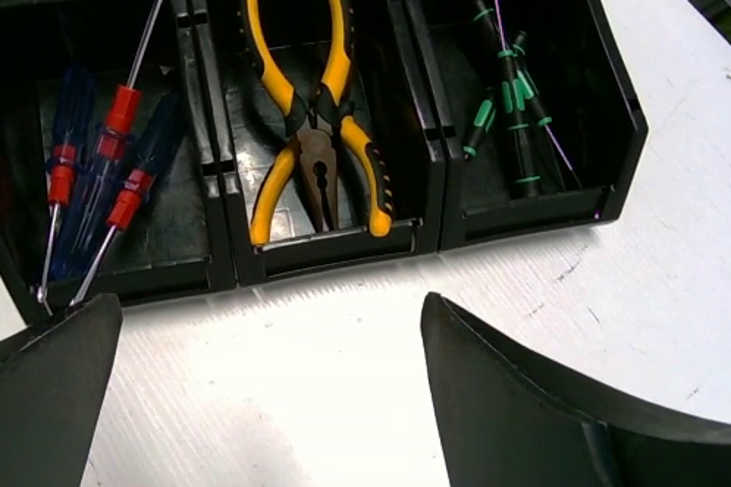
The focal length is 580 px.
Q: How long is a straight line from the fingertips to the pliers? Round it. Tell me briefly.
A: Roughly 0.21 metres.
